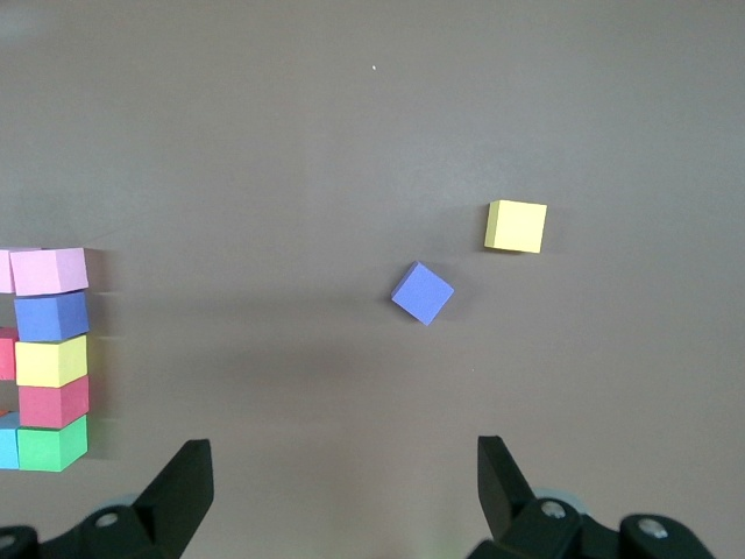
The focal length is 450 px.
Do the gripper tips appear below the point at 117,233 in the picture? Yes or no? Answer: yes
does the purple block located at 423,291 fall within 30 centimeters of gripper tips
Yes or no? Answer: no
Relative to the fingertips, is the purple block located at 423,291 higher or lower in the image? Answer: higher
